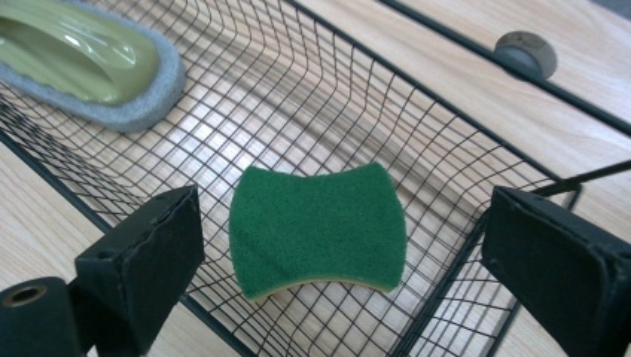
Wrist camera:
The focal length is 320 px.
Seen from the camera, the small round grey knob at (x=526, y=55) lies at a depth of 27.5 centimeters.
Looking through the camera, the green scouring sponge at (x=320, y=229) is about 18.3 centimeters away.
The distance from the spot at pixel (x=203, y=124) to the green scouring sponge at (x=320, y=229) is 12.2 centimeters.
